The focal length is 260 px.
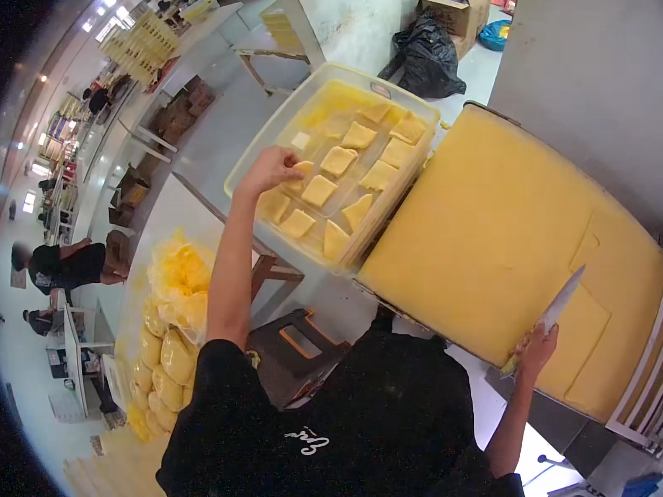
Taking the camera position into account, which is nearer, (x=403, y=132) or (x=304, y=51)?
(x=403, y=132)

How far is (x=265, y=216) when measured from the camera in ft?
1.64

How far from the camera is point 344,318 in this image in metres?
1.46

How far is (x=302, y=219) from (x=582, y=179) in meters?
0.66

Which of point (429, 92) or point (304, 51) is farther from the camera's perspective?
point (429, 92)

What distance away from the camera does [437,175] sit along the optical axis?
498mm

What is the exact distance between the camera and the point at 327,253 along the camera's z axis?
0.47 m

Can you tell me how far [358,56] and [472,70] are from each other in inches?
34.93

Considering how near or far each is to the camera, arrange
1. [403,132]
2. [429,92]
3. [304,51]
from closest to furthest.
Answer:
1. [403,132]
2. [304,51]
3. [429,92]

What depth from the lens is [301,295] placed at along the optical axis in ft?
4.90

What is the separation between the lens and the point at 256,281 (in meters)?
0.87

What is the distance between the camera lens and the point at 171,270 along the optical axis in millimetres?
750

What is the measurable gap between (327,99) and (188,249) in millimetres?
646

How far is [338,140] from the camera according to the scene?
1.679ft

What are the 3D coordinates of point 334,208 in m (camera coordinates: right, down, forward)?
(0.005, -0.078, 0.498)

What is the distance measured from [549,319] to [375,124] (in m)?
0.52

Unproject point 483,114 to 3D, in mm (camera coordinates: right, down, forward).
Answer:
(355, -332, 484)

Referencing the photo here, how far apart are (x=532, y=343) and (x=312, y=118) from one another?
64.8cm

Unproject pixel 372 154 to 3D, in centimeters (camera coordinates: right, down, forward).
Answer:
(7.7, -18.8, 48.6)

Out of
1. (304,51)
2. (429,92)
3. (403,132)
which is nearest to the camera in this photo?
(403,132)

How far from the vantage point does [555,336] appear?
1.052 feet

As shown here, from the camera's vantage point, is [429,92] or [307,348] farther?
[429,92]

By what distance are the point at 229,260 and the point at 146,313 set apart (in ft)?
2.88
